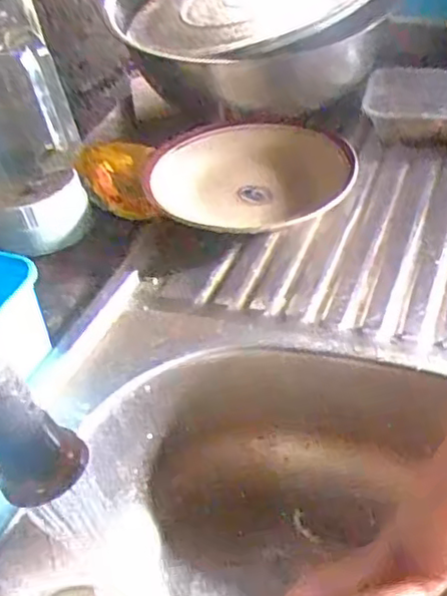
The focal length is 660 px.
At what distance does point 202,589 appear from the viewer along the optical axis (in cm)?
49.3

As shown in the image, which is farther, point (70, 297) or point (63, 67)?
point (63, 67)

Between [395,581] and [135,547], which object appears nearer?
[395,581]

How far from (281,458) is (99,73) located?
59.7cm

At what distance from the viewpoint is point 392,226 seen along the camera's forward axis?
2.006ft

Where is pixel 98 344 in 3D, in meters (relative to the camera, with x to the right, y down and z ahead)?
(-0.100, 0.039, 0.545)

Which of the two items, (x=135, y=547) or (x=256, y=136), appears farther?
(x=256, y=136)

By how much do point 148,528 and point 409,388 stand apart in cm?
23.2

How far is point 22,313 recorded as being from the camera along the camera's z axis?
49.7 cm

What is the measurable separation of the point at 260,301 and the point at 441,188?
24.2 cm

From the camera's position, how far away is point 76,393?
19.90 inches

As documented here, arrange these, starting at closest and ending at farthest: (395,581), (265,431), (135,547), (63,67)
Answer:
1. (395,581)
2. (135,547)
3. (265,431)
4. (63,67)

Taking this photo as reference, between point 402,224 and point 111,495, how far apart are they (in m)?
0.355

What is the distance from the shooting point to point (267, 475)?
558mm

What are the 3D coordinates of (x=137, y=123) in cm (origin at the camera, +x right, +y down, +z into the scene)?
(-10.6, -21.9, 87.8)

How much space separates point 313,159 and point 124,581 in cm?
50.4

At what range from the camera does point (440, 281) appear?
54.4 cm

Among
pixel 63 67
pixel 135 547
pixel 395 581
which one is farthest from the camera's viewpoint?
pixel 63 67

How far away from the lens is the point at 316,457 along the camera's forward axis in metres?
0.554

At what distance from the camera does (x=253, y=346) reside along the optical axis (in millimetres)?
518

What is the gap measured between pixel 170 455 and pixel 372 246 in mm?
256

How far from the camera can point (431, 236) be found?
59.0 centimetres

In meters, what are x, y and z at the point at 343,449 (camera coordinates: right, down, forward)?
(0.101, 0.127, 0.539)
